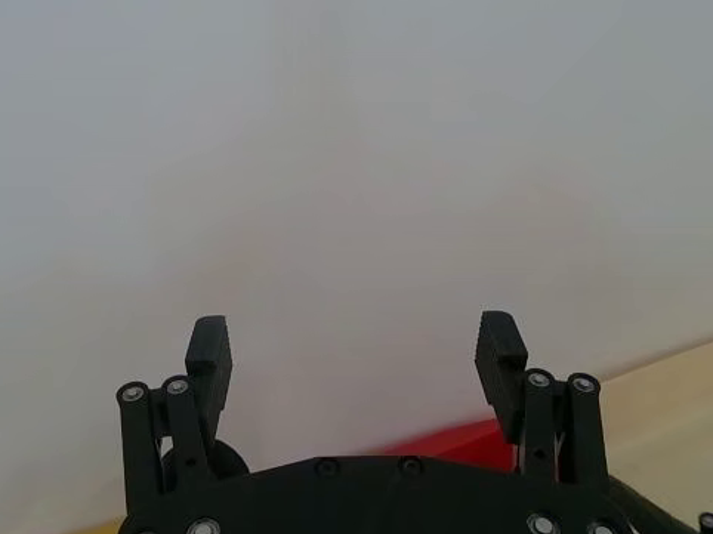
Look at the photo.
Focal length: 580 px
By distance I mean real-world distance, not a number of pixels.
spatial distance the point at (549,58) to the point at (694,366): 35.5 centimeters
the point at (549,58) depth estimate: 28.5 centimeters
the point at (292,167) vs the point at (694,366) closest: The point at (292,167)
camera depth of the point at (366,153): 26.6 centimeters
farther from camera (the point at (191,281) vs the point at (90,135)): The point at (191,281)
